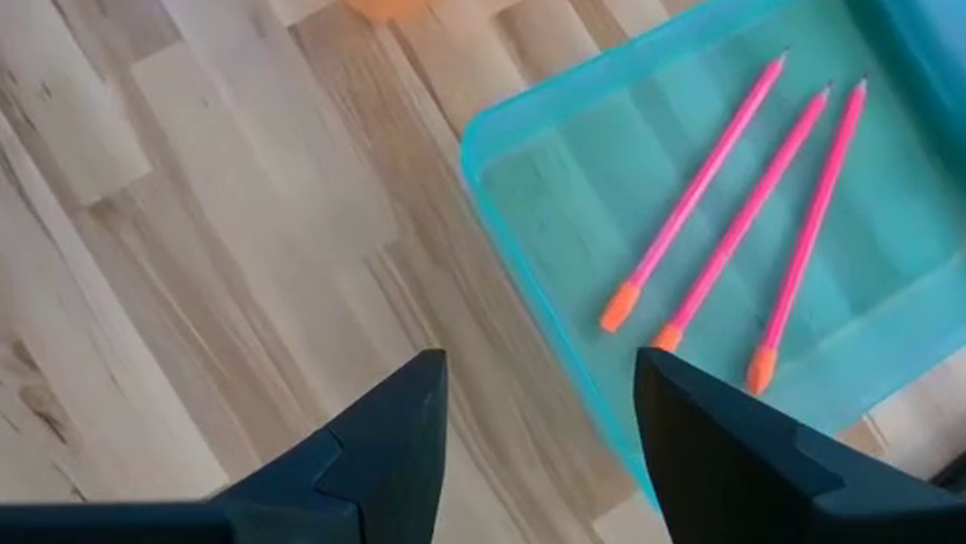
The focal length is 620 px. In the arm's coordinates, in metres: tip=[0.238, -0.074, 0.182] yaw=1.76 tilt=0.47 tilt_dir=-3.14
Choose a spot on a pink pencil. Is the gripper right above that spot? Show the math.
Pink pencil: at (620, 306)
Going straight down, the gripper lands at: (476, 345)
Error right in the picture ≈ 0.072 m
Error up in the picture ≈ 0.020 m
Picture right, in the arm's axes = (cos(yaw), sin(yaw)) = (cos(1.76), sin(1.76)) = (-0.188, 0.982)
Picture up, in the arm's axes = (-sin(yaw), cos(yaw)) = (-0.982, -0.188)
Move = error right × picture right + error up × picture up = 0.072 × (-0.188, 0.982) + 0.020 × (-0.982, -0.188) = (-0.033, 0.067) m
Goal = tip + move = (0.238, -0.074) + (-0.033, 0.067) = (0.205, -0.007) m
Length of the move = √((-0.033)² + 0.067²) = 0.075 m
Lined up (within 0.02 m)? 0.075 ≥ 0.02, so no
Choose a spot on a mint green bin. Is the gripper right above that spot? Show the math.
Mint green bin: at (948, 247)
Going straight down, the gripper lands at: (476, 345)
Error right in the picture ≈ 0.264 m
Error up in the picture ≈ 0.055 m
Picture right, in the arm's axes = (cos(yaw), sin(yaw)) = (cos(1.76), sin(1.76)) = (-0.188, 0.982)
Picture up, in the arm's axes = (-sin(yaw), cos(yaw)) = (-0.982, -0.188)
Move = error right × picture right + error up × picture up = 0.264 × (-0.188, 0.982) + 0.055 × (-0.982, -0.188) = (-0.104, 0.249) m
Goal = tip + move = (0.238, -0.074) + (-0.104, 0.249) = (0.134, 0.175) m
Length of the move = √((-0.104)² + 0.249²) = 0.270 m
Lined up (within 0.02 m)? 0.270 ≥ 0.02, so no
